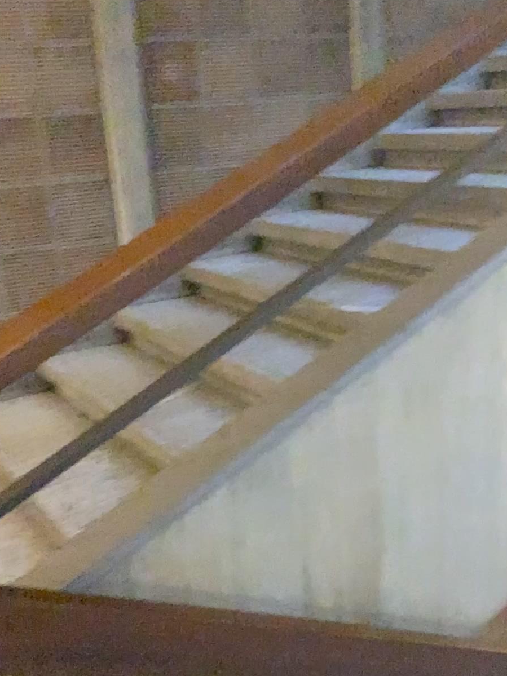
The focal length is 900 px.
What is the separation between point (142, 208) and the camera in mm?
3890

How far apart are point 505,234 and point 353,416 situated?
0.54m

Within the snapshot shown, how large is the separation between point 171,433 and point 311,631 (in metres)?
1.10

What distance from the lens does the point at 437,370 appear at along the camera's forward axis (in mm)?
1776

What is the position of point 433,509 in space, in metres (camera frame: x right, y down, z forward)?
(0.38, 0.36, 1.85)

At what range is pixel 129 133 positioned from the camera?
12.4 ft

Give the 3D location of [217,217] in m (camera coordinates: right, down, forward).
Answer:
(-0.05, -0.19, 1.42)

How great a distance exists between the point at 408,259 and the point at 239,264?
1131 millimetres

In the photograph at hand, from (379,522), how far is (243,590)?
31 cm

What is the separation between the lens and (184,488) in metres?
1.58

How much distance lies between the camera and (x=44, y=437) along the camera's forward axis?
298 centimetres

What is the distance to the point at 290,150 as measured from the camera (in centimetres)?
146

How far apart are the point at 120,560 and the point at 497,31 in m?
1.15

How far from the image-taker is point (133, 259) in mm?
1459

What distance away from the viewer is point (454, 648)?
5.65 feet

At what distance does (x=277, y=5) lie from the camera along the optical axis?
13.1 feet

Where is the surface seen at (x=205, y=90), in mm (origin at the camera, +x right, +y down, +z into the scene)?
(-202, -1051, 3935)
